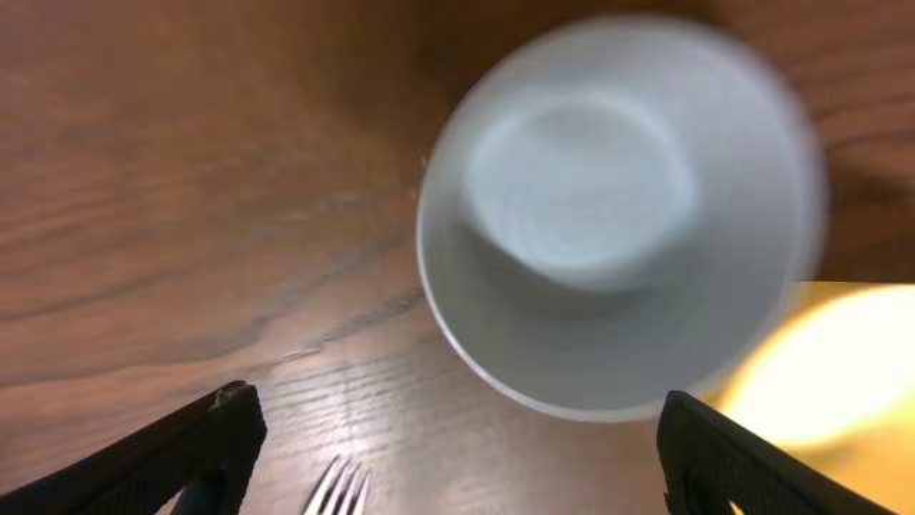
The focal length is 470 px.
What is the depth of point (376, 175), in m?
0.174
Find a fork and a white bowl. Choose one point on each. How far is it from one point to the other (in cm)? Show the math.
Fork: pixel (338, 481), depth ≈ 19.9 cm
White bowl: pixel (624, 199), depth ≈ 17.7 cm
Gap across the image ≈ 16.5 cm
Depth gap = 19.9 − 17.7 = 2.2 cm
Total distance = √(gap across the image² + depth gap²) = √(16.5² + 2.2²) = 16.6 cm
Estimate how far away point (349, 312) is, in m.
0.185
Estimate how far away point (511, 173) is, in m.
0.174
